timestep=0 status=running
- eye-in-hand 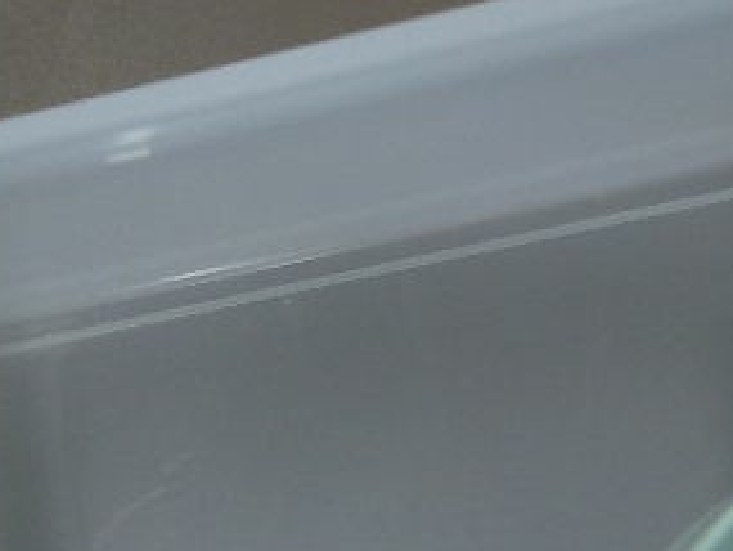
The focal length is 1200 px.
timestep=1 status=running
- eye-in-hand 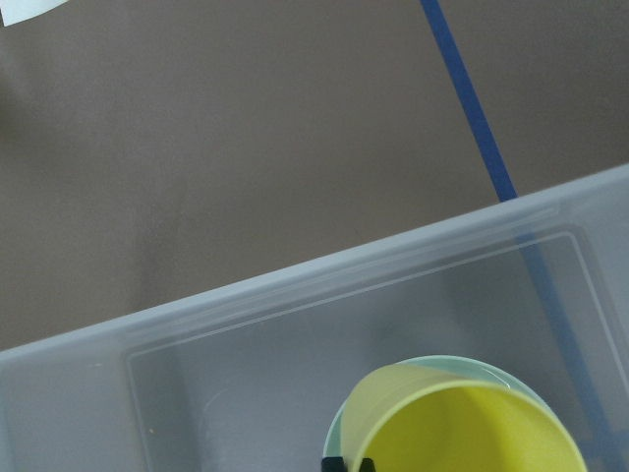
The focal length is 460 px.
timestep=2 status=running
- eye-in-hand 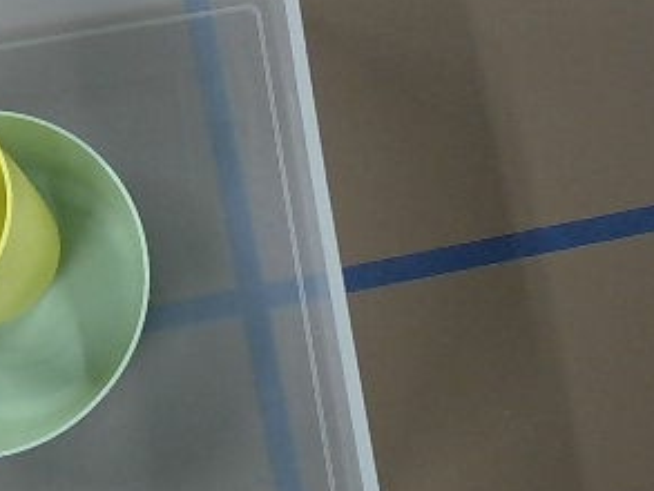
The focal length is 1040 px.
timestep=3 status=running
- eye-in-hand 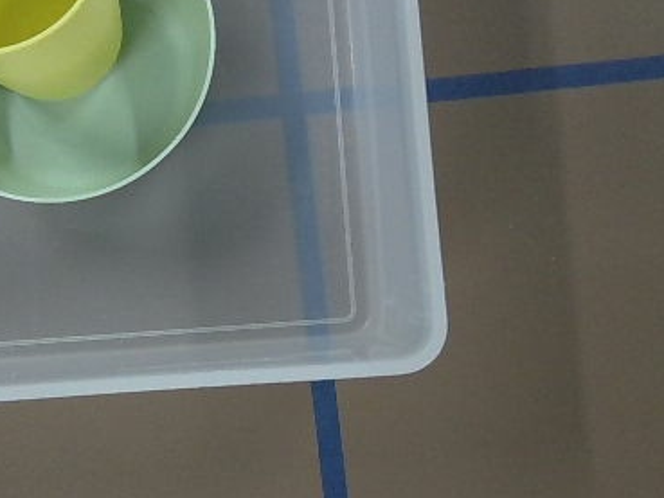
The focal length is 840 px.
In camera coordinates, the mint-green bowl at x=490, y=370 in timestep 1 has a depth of 10.0 inches.
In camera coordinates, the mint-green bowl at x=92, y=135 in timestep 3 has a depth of 13.5 inches.
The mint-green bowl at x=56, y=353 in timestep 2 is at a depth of 15.5 inches.
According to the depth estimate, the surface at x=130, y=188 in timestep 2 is 15.9 inches from the camera.
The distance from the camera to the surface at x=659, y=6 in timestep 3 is 14.5 inches.
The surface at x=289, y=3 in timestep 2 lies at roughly 12.3 inches from the camera.
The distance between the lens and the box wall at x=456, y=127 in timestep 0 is 7.4 inches.
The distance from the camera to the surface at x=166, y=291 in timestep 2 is 15.7 inches.
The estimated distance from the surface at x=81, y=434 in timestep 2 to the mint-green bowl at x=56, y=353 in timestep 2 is 1.2 inches.
